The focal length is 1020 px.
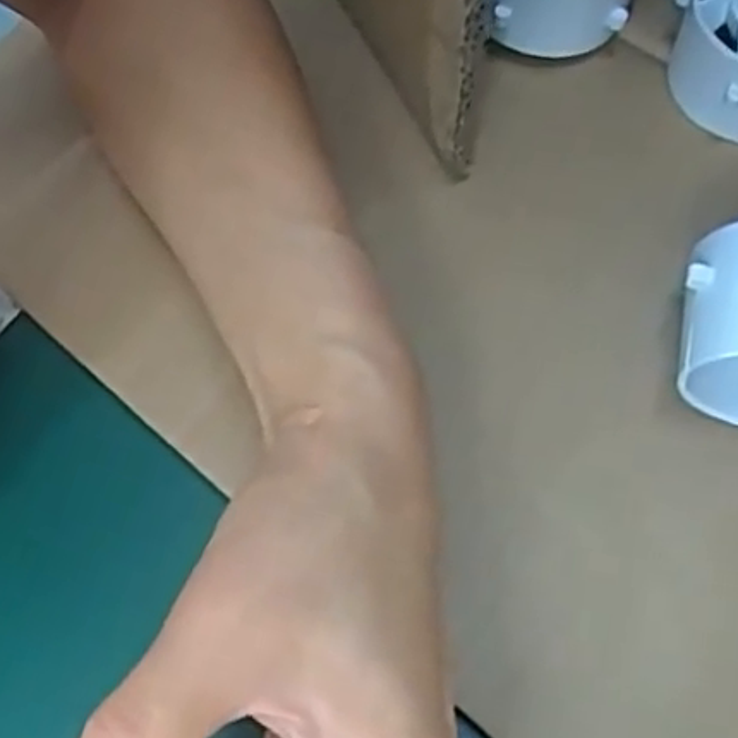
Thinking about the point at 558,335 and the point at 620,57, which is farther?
the point at 620,57

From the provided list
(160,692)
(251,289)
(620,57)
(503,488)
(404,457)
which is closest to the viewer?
(160,692)

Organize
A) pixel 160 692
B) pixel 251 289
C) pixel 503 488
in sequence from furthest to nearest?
1. pixel 503 488
2. pixel 251 289
3. pixel 160 692

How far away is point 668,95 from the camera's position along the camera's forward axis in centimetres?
30.9

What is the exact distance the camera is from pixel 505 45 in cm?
30.4

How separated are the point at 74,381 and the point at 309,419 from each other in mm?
107

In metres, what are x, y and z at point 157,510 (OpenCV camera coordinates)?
(-0.057, 0.037, 0.275)

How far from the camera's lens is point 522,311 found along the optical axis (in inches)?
11.14

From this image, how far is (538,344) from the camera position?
0.917 feet

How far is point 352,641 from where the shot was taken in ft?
0.616

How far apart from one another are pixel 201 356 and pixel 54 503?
5.6 cm

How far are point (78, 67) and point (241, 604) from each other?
0.167 meters

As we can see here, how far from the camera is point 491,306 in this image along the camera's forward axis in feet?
0.930

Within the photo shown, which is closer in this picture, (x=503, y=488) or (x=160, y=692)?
(x=160, y=692)

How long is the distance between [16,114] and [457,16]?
0.163 m

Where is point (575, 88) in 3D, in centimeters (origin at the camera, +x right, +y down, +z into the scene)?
(6.5, -8.8, 31.7)

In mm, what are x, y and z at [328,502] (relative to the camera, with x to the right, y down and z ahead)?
(-8, 25, 200)

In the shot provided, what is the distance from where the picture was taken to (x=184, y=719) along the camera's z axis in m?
0.173

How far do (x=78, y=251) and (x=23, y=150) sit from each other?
0.149ft

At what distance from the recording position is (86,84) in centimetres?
27.7

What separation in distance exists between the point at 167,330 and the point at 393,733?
0.464 ft

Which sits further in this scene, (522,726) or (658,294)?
(658,294)

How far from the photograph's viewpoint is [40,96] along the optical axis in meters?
0.320
